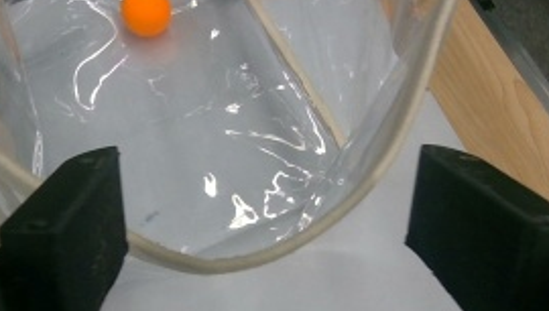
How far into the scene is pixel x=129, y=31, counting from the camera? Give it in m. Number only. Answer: 0.376
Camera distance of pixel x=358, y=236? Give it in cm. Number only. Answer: 32.5
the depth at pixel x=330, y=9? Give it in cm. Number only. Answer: 40.4
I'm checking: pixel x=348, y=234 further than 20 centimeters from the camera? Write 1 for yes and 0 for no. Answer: 1
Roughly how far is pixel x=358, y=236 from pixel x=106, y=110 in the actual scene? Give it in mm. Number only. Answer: 217
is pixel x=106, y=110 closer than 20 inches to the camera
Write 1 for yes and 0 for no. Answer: 1
